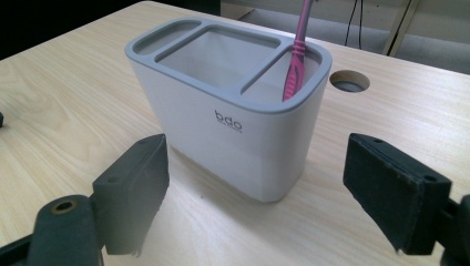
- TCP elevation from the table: 111mm
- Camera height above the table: 198mm
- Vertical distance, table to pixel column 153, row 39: 108mm
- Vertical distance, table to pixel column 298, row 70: 102mm
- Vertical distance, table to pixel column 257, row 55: 96mm
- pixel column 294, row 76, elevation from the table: 100mm
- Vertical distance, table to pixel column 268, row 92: 68mm
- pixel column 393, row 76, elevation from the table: 0mm
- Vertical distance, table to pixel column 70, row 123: 0mm
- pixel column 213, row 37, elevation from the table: 102mm
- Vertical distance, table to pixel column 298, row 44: 117mm
